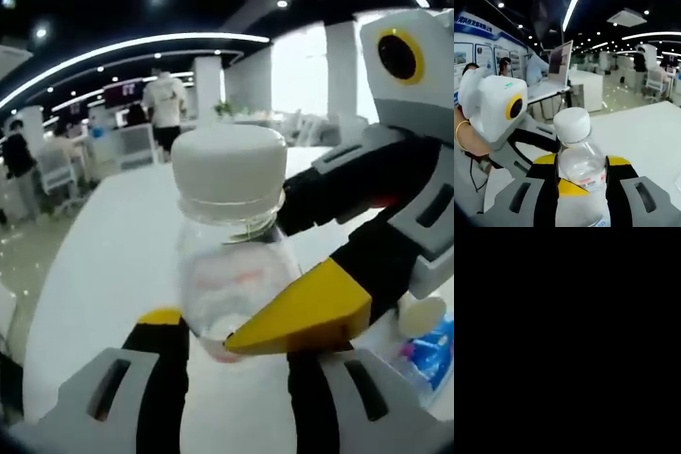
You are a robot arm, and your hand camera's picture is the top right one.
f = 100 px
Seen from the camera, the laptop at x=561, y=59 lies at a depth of 0.49 m.
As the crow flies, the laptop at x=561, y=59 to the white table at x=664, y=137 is 0.63 m.
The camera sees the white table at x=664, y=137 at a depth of 0.26 m.
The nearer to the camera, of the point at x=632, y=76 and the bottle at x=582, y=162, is the bottle at x=582, y=162.
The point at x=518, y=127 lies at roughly 0.13 m from the camera.
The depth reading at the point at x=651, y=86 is 1.86 m.
